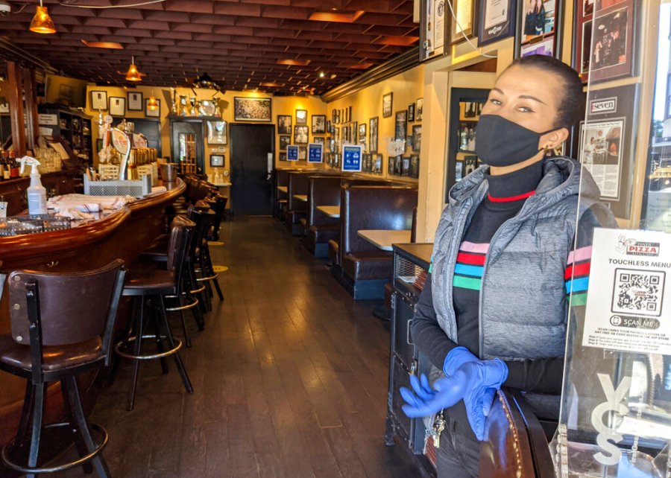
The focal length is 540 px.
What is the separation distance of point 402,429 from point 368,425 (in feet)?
1.61

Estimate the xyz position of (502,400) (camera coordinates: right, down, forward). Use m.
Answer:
(0.38, 0.37, 1.23)

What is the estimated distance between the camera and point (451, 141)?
3.92 metres

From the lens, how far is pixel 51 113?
1032cm

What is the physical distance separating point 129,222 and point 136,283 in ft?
3.93

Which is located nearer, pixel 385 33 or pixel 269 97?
pixel 385 33

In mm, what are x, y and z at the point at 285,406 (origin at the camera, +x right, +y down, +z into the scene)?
(-312, 1042, 3350)

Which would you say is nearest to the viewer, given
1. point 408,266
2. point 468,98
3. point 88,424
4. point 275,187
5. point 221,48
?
point 88,424

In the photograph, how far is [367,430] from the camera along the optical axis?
121 inches

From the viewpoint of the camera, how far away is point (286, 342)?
4.50 metres

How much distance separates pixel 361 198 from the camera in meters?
6.23

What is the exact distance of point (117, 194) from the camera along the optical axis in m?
4.68

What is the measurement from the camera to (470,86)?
3.92 meters

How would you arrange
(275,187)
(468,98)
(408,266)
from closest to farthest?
(408,266), (468,98), (275,187)

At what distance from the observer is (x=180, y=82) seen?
1239 centimetres

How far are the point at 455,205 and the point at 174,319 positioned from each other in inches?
161

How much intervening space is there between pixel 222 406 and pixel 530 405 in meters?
2.46

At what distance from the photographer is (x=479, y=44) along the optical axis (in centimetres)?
292

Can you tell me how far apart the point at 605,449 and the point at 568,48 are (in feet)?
5.66

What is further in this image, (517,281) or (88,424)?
(88,424)

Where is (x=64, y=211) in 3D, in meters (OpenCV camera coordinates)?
(-1.69, -0.17, 3.36)

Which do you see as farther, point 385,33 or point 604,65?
point 385,33

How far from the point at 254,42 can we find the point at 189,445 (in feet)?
20.4
